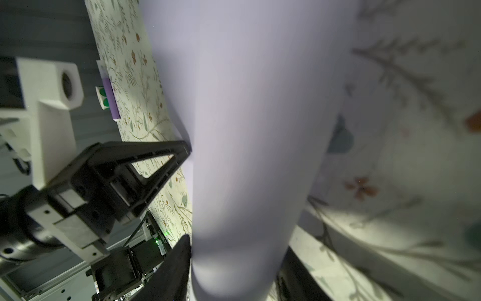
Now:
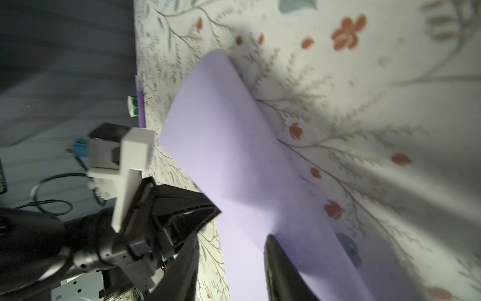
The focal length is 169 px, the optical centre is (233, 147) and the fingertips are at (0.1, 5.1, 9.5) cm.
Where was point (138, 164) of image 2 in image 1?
[50, 93]
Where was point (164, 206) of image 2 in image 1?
[106, 154]
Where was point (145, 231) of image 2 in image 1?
[73, 178]
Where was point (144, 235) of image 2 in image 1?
[73, 182]
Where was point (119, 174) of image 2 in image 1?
[25, 109]
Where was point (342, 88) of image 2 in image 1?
out of view
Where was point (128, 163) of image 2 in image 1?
[33, 93]
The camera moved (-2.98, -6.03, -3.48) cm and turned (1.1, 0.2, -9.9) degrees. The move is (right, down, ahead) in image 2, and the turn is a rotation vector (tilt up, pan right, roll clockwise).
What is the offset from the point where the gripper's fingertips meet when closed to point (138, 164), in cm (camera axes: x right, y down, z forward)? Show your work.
Same point in image 1: (50, 93)
Lens distortion: small
Without the rotation = (50, 93) rotated by (-1.1, -0.2, 9.9) degrees = (62, 66)
Shift in y = 66 − 164 = -98 px
Pixels from centre = 66 − 147 = -81 px
Depth = (focal length × move down − pixels from centre × move ahead) / shift = (169 × (-6.03) − (-81) × (-3.48)) / (-98) = (-1019.07 − 281.88) / (-98) = -1300.95 / (-98) = 13.3 cm
Right of the camera ≈ -7.4 cm
Down from the camera ≈ 1.2 cm
From the fingertips = (right, down, depth) − fingertips = (-7.4, 1.2, 13.3) − (0.1, 5.1, 9.5) = (-7.5, -3.9, 3.8) cm
Between the fingers? no
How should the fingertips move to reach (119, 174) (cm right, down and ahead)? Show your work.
Same point in image 1: (25, 109)
Lens distortion: small
Without the rotation = (25, 109) rotated by (-1.1, -0.2, 9.9) degrees = (34, 77)
Shift in y = 77 − 174 = -97 px
Pixels from centre = 77 − 147 = -70 px
Depth = (focal length × move down − pixels from centre × move ahead) / shift = (169 × (-6.03) − (-70) × (-3.48)) / (-97) = (-1019.07 − 243.6) / (-97) = -1262.67 / (-97) = 13.0 cm
Right of the camera ≈ -8.8 cm
Down from the camera ≈ 1.9 cm
From the fingertips = (right, down, depth) − fingertips = (-8.8, 1.9, 13.0) − (0.1, 5.1, 9.5) = (-8.9, -3.2, 3.5) cm
Between the fingers? no
